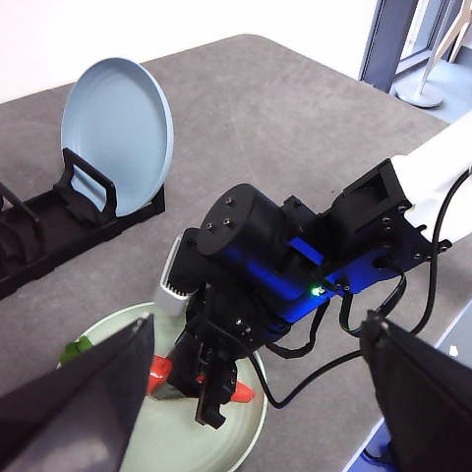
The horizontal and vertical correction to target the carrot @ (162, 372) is 87 mm left and 183 mm down.
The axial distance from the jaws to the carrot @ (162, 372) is 219 mm.
